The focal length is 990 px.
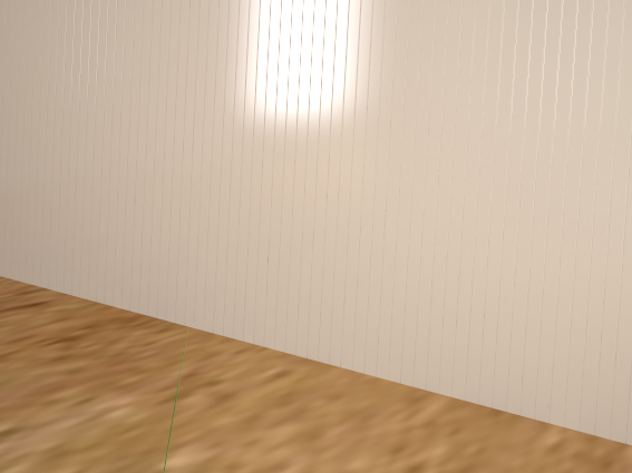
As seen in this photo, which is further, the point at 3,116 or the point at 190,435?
the point at 3,116

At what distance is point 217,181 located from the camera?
396cm

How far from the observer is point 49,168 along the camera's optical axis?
4511mm

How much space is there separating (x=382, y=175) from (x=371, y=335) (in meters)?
0.59

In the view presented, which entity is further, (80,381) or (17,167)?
(17,167)

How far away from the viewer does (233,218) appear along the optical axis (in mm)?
3945

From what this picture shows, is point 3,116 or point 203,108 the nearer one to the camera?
point 203,108

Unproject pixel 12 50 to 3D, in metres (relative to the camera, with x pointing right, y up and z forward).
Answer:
(-1.39, 0.85, 4.56)

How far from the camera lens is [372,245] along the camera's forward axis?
359cm

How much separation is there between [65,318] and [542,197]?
2069 millimetres

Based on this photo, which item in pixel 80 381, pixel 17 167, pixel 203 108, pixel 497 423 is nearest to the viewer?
pixel 497 423

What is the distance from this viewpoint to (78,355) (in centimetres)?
377

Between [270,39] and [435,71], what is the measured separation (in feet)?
2.37

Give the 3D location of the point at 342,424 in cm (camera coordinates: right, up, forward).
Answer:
(9, -59, 324)

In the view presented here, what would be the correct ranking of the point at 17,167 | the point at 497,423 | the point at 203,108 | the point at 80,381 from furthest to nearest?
the point at 17,167
the point at 203,108
the point at 80,381
the point at 497,423

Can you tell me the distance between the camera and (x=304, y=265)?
12.4ft

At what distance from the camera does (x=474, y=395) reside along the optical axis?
345cm

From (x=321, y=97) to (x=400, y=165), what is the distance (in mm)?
411

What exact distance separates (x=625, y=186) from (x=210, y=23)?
5.80 feet

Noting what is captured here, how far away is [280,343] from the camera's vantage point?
12.8 ft

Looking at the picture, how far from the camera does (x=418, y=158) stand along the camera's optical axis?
3.43m

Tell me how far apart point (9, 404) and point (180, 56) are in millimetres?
1482

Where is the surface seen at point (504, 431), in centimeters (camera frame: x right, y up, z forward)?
(60, -61, 323)
